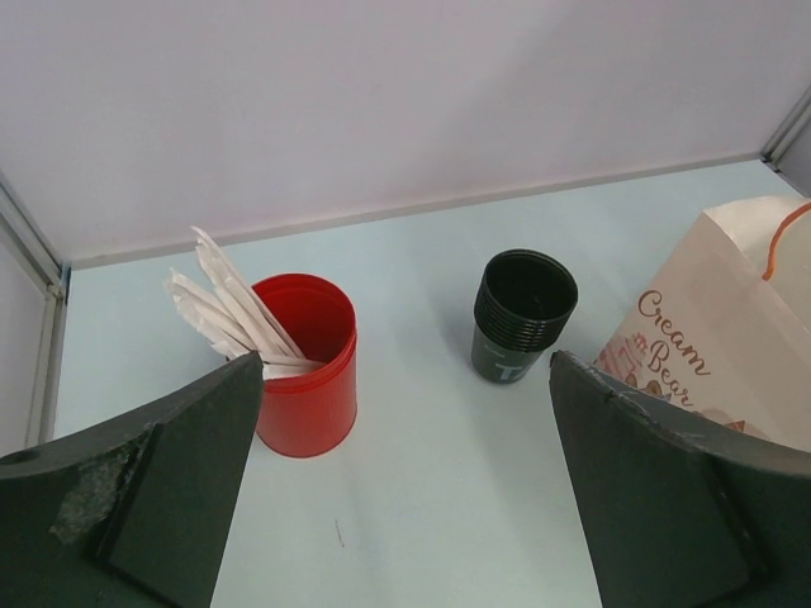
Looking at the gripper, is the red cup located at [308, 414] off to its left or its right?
left
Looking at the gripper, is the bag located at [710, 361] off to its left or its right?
right
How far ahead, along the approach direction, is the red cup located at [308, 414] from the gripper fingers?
4.4 inches
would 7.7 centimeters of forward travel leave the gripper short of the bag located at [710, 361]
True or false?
true
